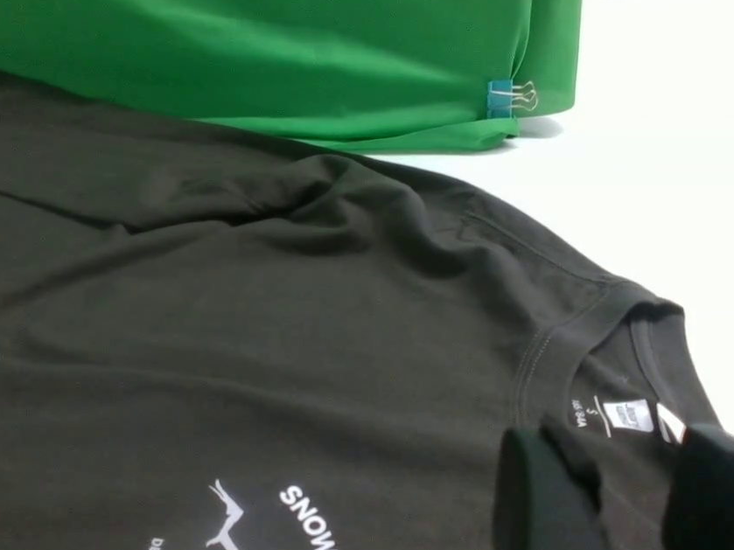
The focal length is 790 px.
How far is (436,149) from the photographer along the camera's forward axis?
0.660 metres

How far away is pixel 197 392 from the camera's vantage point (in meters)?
0.382

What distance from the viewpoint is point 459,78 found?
2.296 ft

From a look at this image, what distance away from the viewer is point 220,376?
39.3 cm

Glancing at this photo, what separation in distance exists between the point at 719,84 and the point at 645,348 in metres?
0.472

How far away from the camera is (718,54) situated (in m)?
0.866

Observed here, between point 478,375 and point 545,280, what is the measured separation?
0.328ft

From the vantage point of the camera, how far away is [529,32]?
715mm

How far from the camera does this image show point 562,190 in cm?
58.8

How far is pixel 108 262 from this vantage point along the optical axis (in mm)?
474

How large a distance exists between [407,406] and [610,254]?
0.196m

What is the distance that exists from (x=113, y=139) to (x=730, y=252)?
46.1 centimetres

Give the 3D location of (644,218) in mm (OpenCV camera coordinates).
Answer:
(186, -38, 547)

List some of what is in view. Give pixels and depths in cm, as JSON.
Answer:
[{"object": "white neck label", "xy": [628, 416], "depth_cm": 37.0}, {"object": "long-sleeved shirt", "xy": [182, 296], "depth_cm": 45.5}]

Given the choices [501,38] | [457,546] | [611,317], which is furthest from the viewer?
[501,38]

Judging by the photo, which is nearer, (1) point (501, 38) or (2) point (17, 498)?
(2) point (17, 498)

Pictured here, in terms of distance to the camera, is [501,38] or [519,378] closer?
[519,378]

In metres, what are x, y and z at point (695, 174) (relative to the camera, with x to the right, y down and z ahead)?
(0.243, -0.075, 0.606)
